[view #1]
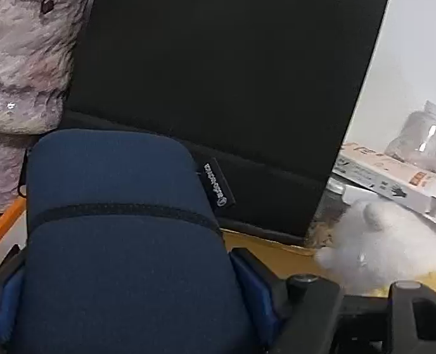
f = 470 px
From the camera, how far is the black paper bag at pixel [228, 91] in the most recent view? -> 40.7 centimetres
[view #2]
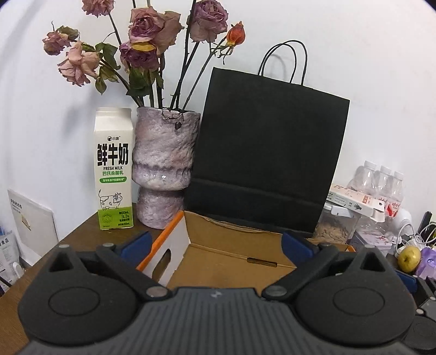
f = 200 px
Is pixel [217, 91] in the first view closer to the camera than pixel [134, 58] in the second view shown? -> no
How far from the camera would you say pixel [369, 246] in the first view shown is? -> 20.6 centimetres
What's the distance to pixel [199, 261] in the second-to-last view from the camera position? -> 12.3 centimetres
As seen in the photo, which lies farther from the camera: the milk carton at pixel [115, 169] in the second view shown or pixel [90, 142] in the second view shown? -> pixel [90, 142] in the second view shown
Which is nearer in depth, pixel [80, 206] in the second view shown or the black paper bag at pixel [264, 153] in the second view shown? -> the black paper bag at pixel [264, 153] in the second view shown
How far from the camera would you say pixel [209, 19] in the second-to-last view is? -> 38.6 centimetres
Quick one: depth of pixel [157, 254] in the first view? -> 12.0 centimetres
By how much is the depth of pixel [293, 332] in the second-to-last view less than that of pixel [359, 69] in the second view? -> 26.4 centimetres
